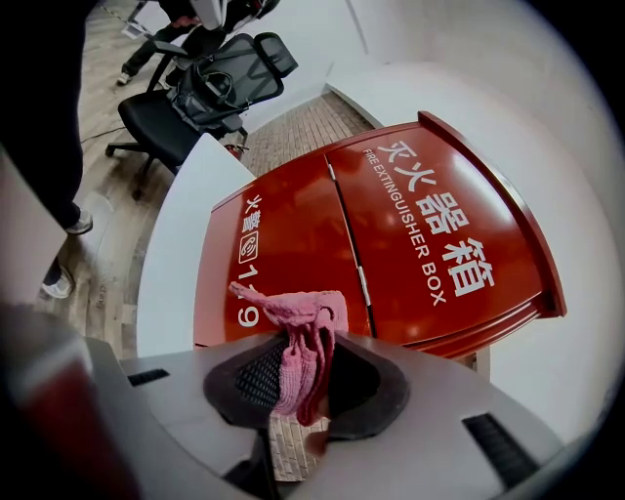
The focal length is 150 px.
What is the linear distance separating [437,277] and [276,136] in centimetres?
195.0

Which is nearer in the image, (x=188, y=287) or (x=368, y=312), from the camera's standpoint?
(x=368, y=312)

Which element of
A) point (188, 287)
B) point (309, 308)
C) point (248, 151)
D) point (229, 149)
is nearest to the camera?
point (309, 308)

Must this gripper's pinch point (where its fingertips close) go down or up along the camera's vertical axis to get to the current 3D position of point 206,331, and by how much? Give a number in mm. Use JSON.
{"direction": "down", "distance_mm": 68}

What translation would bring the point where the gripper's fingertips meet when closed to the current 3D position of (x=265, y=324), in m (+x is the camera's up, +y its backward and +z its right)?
(-0.025, -0.050, -0.043)

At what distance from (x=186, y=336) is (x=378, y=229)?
0.357m

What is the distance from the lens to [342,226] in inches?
6.32

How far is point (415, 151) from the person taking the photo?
0.493ft

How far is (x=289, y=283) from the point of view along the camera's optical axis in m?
0.162

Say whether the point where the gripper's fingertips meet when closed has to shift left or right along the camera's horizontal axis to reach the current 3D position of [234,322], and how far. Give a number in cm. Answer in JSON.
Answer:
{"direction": "left", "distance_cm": 9.2}

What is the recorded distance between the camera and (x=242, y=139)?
1826 millimetres

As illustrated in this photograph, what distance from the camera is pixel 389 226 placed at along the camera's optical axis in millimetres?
137

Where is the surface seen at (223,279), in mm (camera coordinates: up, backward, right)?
(-36, -214, -136)

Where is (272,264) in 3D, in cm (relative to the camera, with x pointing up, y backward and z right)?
(-0.9, -18.1, -4.5)

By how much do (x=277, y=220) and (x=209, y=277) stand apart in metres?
0.164

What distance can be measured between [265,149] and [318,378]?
1.856 meters

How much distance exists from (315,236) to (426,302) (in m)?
0.128

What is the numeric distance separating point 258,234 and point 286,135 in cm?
166.9

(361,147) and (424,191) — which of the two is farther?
(361,147)

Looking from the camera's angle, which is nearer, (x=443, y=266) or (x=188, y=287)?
(x=443, y=266)

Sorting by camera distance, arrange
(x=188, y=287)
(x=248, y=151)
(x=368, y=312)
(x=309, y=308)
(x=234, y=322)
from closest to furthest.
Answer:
(x=309, y=308) → (x=368, y=312) → (x=234, y=322) → (x=188, y=287) → (x=248, y=151)

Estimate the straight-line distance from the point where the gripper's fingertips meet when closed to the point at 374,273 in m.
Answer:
0.080

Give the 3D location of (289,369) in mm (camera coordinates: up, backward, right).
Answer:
(-68, -76, -12)

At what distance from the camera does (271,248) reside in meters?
0.191

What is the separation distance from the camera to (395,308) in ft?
0.364

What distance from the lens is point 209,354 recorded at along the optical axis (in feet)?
0.184

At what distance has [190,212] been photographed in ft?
0.936
